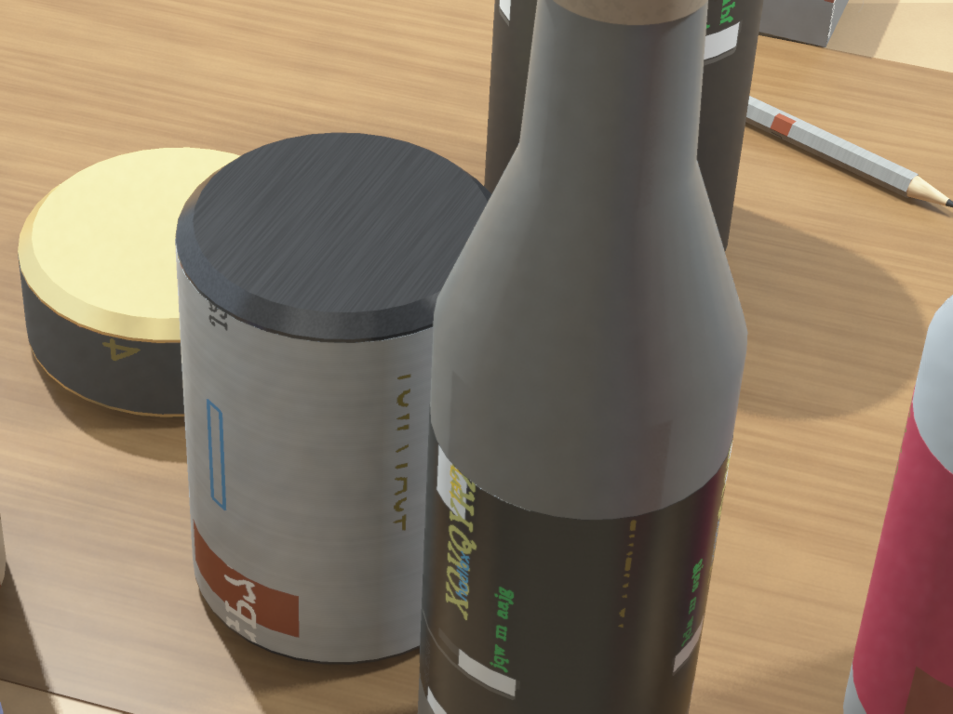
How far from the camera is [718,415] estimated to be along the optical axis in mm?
418

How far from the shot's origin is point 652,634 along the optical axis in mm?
447

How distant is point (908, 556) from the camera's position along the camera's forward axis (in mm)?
482

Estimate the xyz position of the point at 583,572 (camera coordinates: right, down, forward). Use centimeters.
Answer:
(2.0, 4.1, 42.9)

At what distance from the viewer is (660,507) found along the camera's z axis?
0.422m

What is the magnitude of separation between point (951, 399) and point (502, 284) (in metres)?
0.105

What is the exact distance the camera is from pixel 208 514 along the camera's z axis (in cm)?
52.5

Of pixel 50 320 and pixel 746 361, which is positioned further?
pixel 746 361

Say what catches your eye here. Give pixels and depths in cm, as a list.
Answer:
- can (315, 386): 47.9 cm

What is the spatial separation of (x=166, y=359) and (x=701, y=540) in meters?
0.196

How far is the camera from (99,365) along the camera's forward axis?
0.593 m

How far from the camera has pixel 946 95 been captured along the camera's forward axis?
0.743m

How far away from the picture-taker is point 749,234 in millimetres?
680

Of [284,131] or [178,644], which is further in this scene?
[284,131]

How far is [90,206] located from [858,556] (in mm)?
229

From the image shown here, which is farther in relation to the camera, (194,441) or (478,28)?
(478,28)

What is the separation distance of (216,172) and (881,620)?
0.593 feet

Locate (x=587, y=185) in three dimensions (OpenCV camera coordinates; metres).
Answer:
(0.019, -0.030, 0.388)
